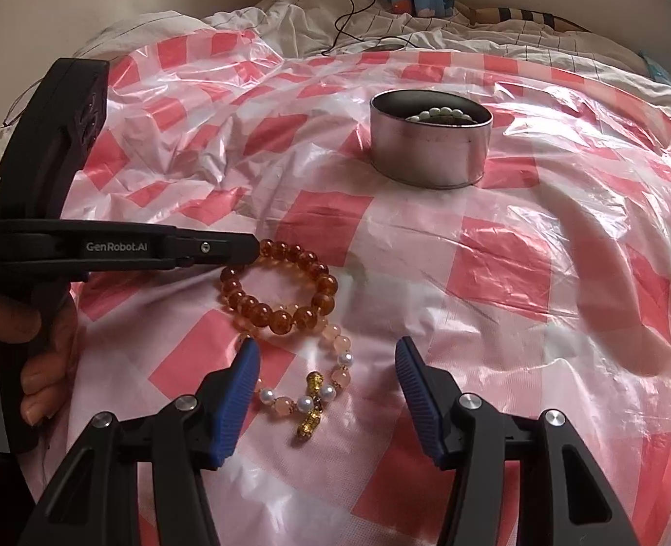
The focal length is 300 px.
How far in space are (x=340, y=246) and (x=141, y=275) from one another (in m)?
0.136

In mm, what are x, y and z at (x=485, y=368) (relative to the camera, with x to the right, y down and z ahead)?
(66, 42, 115)

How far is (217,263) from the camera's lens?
162 mm

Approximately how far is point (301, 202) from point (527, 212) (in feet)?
0.498

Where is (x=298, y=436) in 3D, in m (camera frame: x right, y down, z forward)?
(-0.015, 0.066, 0.108)

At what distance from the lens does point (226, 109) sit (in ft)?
1.160

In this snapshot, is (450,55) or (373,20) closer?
(450,55)

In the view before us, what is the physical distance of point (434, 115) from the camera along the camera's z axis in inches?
8.76

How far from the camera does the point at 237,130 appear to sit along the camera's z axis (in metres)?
0.299

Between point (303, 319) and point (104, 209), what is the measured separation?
0.275 meters

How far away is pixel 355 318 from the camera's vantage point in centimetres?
14.7

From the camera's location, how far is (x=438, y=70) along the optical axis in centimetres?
33.7

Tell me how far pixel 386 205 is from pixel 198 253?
114 millimetres

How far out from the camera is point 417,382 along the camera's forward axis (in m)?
0.091

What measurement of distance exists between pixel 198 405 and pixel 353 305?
0.094 m

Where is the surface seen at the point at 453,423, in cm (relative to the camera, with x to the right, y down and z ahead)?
(3.4, 4.2, 7.2)

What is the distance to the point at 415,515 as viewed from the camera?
74mm

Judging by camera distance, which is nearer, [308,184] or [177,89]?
[308,184]

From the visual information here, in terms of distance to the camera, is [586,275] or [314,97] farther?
[314,97]

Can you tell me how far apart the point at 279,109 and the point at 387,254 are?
24.7 cm

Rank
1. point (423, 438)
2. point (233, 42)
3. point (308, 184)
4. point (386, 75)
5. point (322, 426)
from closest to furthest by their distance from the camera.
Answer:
point (423, 438) → point (322, 426) → point (308, 184) → point (386, 75) → point (233, 42)

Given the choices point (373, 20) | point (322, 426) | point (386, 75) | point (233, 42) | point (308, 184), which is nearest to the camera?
point (322, 426)

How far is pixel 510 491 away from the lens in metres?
0.075
